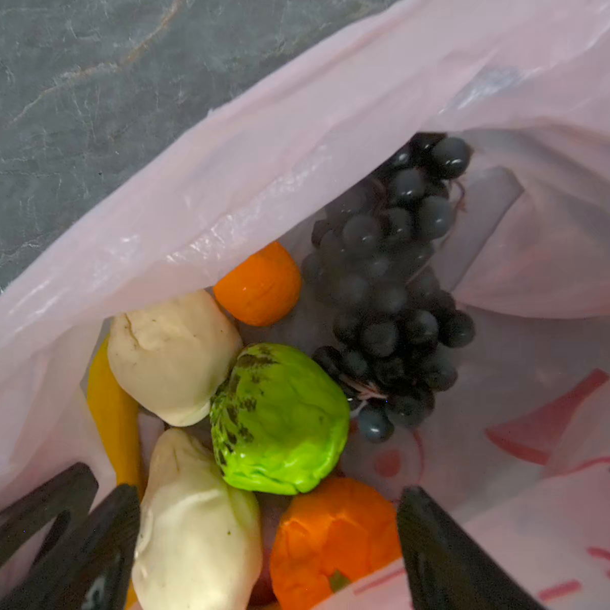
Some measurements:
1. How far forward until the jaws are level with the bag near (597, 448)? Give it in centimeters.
Still 2.7 centimeters.
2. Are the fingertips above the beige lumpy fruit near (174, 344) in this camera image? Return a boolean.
False.
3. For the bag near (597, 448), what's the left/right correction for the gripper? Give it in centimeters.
Best guess: 12.2 centimeters to the right.
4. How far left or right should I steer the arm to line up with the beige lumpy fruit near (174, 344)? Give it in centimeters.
My estimate is 4.5 centimeters to the left.
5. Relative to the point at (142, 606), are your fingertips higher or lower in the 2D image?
In the 2D image, the fingertips appear higher than the point at (142, 606).
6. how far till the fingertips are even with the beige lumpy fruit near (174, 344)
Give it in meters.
0.082 meters from the fingertips.
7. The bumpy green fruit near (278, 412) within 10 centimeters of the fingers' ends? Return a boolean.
true
